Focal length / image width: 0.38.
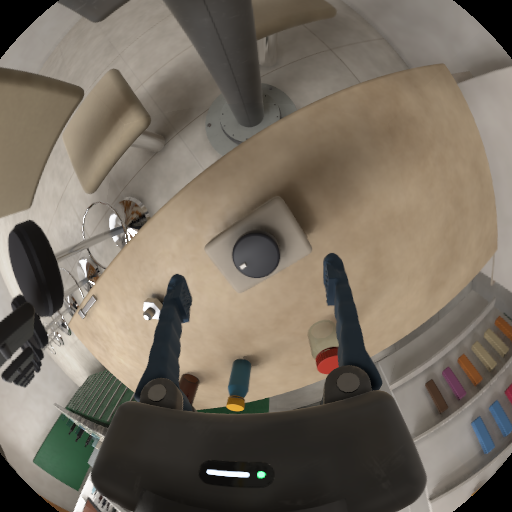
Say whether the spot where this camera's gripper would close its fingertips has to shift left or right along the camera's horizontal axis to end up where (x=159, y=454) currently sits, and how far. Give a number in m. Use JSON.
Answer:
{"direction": "left", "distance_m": 0.026}

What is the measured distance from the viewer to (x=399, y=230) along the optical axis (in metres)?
0.30

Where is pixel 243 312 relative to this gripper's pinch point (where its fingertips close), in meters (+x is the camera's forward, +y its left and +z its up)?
(0.211, 0.024, -0.094)

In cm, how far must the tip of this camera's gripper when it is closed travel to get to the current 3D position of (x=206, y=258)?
19.7

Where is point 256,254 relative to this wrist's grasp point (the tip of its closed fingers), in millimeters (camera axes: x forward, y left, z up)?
(59, -2, 23)

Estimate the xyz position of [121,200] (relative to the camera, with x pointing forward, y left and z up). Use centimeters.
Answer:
(112.8, 96.6, 39.9)

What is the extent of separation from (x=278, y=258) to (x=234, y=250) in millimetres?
54

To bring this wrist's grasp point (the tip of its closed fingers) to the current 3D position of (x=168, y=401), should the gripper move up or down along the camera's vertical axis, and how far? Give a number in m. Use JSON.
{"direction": "down", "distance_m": 0.036}

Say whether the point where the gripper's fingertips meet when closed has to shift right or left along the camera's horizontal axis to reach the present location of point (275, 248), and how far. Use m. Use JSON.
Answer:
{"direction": "right", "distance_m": 0.024}

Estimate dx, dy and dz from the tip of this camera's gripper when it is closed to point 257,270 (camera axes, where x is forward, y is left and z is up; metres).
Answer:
(0.066, -0.003, 0.003)

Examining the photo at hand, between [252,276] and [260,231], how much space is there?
5.7 cm

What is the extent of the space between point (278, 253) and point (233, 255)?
5.5cm

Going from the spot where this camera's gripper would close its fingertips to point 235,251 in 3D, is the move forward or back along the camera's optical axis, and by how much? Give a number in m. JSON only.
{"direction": "forward", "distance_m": 0.059}

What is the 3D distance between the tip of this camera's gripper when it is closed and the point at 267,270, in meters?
0.07

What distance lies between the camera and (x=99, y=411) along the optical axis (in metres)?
1.03

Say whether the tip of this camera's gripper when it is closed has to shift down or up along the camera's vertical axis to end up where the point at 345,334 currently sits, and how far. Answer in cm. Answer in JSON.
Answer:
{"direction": "down", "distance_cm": 1.7}

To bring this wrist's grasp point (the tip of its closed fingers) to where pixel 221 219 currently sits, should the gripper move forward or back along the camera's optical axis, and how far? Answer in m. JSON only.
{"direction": "forward", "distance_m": 0.148}

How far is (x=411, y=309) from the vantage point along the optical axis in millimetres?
363

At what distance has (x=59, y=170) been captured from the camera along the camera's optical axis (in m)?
1.07

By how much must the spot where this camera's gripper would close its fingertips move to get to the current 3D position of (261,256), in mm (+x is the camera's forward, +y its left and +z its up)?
(59, -8, 21)
